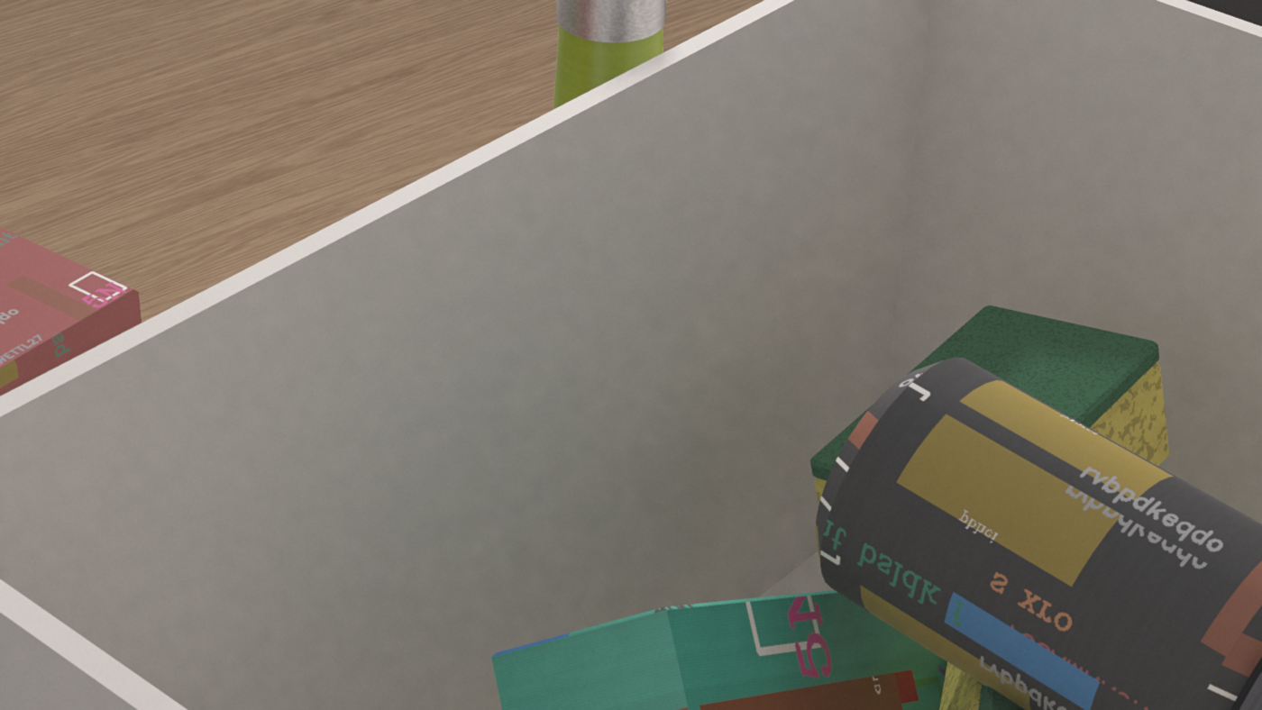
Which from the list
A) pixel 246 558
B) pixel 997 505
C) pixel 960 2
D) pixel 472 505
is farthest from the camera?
pixel 960 2

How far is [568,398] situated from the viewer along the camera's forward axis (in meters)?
0.645

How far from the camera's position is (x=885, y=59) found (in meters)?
0.706

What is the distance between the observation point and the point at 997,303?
746 mm

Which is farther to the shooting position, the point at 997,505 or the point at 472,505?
the point at 472,505

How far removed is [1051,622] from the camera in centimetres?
49.7

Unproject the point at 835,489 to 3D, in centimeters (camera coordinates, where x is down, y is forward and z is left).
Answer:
(3.0, 52.5, -4.5)

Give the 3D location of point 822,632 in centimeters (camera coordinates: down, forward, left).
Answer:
(6.4, 55.1, -4.4)

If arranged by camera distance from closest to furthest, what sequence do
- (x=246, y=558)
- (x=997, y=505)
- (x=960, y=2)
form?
(x=997, y=505) < (x=246, y=558) < (x=960, y=2)

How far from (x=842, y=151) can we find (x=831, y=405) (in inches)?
3.80

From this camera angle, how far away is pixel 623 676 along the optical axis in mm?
505

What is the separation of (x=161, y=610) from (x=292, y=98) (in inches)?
99.51

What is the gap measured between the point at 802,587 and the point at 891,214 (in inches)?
5.07

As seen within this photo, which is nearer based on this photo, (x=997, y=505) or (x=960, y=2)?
(x=997, y=505)

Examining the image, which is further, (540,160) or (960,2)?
(960,2)

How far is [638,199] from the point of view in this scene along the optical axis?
63.3 cm

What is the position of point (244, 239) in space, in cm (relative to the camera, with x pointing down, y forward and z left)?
(-13.3, 274.3, 44.4)

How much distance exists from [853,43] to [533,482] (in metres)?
0.159

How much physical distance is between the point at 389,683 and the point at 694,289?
0.459 feet

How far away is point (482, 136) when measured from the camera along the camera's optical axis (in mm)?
2959

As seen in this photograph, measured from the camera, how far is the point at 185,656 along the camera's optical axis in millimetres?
560

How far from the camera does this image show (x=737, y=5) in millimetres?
3285

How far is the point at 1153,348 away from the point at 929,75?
119 mm
